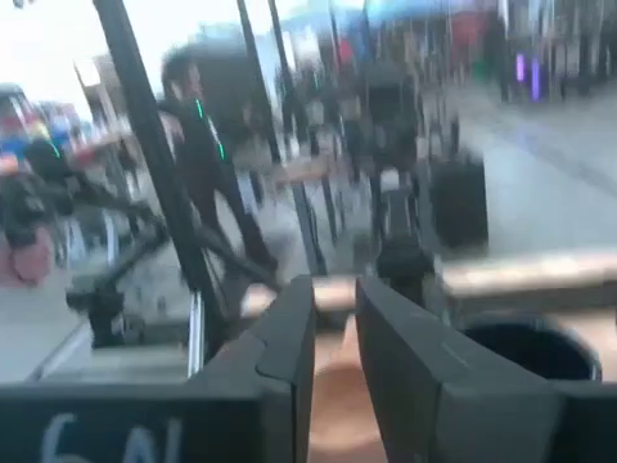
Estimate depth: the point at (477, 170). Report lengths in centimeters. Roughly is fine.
It's 252 cm away.

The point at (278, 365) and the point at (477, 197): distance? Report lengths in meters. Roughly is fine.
It comes to 2.75 m.

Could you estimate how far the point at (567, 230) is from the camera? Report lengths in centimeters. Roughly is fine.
Around 272 cm.

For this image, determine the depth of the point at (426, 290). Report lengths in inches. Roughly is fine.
About 28 in from the camera.

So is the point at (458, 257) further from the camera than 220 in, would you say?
no

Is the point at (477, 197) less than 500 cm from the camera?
yes

